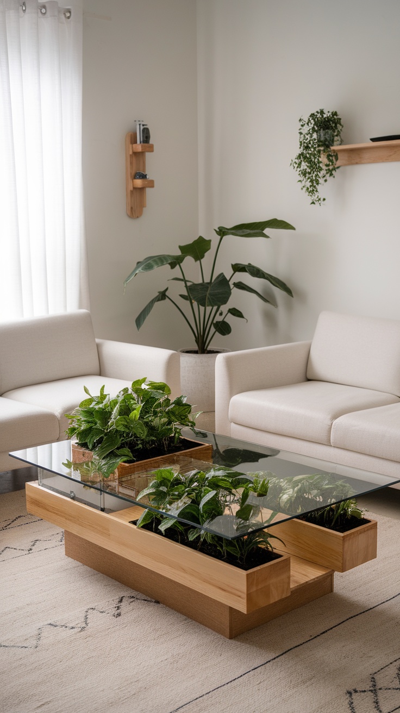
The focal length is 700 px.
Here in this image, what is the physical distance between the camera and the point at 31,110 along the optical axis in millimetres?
4262

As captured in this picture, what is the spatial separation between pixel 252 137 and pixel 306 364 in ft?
5.90

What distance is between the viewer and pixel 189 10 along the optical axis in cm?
512

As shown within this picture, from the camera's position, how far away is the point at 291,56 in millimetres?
4590

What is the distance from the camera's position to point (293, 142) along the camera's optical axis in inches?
183

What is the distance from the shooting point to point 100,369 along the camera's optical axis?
4.32 m

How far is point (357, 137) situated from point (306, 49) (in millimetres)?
735

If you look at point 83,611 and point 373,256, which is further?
point 373,256

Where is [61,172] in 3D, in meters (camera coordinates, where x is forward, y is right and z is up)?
(4.45, -0.88, 1.17)

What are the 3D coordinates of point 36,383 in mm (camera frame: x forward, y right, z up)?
(3992, -929, -156)

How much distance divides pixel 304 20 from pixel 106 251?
197 cm

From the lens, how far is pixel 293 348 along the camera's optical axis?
4.07 meters

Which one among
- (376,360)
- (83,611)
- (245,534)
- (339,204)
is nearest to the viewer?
(245,534)

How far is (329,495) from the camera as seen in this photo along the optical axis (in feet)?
6.96

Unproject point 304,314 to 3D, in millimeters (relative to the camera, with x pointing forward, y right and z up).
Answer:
(4750, 705, 282)

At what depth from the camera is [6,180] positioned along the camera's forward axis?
4.22 metres

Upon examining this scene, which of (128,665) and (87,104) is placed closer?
(128,665)

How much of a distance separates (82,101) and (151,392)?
9.17 ft

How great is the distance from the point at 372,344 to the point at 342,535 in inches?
71.4

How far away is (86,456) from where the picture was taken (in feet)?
8.21

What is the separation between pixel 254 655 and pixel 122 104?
12.8 feet

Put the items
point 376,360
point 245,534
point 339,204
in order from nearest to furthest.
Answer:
point 245,534 → point 376,360 → point 339,204

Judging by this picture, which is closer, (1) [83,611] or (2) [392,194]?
(1) [83,611]
